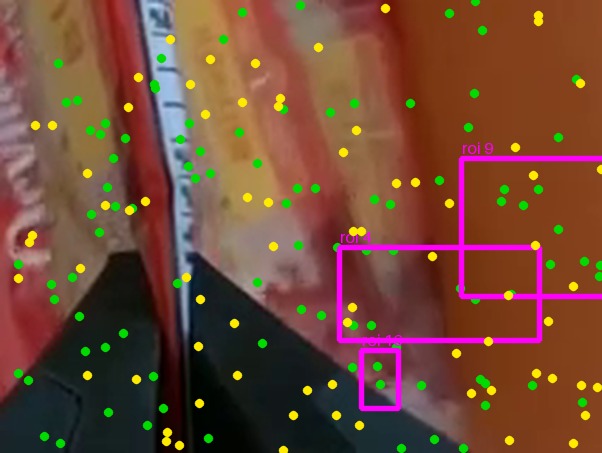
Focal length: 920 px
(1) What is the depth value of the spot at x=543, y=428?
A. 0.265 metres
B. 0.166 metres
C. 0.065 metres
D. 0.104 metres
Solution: A.
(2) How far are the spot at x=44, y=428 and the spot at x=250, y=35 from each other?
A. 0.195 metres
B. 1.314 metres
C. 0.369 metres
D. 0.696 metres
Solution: A.
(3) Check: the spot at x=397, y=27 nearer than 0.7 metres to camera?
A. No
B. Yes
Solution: B.
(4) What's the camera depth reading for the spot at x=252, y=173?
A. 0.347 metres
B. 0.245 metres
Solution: B.
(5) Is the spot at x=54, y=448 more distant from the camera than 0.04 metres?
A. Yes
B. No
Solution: A.
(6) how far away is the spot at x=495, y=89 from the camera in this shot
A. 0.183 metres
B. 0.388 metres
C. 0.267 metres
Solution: C.
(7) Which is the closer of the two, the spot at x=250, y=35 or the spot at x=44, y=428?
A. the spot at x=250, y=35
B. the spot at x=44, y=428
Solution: B.
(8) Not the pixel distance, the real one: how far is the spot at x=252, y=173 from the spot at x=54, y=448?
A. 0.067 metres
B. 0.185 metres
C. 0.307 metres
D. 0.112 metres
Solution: B.
